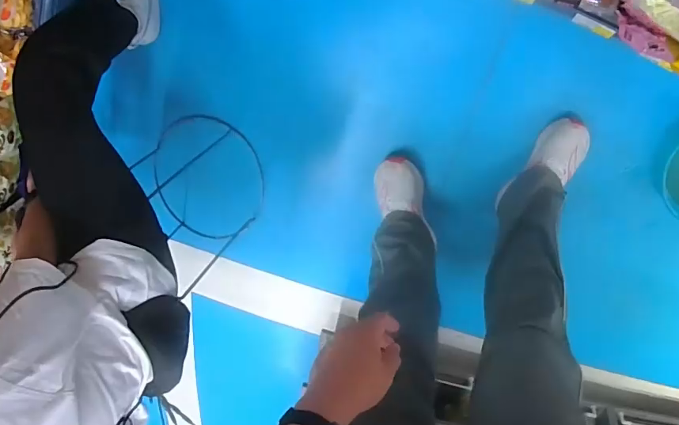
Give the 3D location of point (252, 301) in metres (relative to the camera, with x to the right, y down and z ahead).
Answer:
(-0.285, 0.270, 1.526)

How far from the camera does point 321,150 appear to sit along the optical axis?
1.253 metres

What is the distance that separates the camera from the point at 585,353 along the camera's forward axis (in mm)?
1424

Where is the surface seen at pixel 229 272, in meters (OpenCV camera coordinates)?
(-0.397, 0.196, 1.697)

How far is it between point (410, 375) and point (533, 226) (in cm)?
37.4

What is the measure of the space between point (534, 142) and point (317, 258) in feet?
2.099

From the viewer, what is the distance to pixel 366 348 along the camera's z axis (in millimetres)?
543

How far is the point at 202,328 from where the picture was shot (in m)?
1.602

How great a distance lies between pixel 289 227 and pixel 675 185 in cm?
99.7

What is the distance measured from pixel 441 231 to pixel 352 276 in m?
0.267

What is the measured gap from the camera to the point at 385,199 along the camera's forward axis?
115.9 cm

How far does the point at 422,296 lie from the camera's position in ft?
3.274

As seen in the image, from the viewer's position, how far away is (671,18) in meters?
0.492

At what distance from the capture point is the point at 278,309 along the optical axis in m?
1.444

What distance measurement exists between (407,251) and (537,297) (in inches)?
14.23

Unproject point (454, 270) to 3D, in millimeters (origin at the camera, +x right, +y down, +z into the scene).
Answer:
(300, 153, 1247)

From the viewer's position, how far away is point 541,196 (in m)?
0.946
